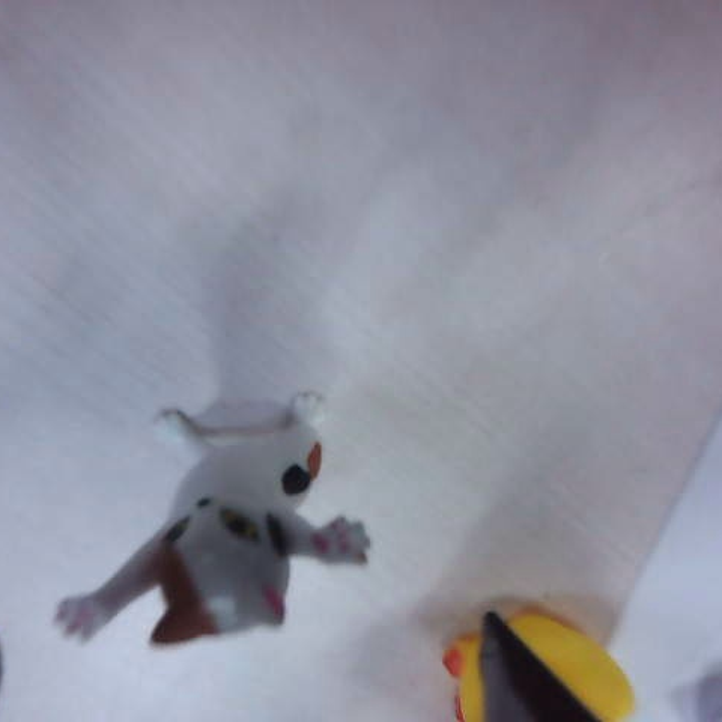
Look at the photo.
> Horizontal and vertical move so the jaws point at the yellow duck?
2.7 inches right, 2.1 inches down
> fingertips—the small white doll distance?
about 0.4 inches
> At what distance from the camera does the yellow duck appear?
about 5.9 inches
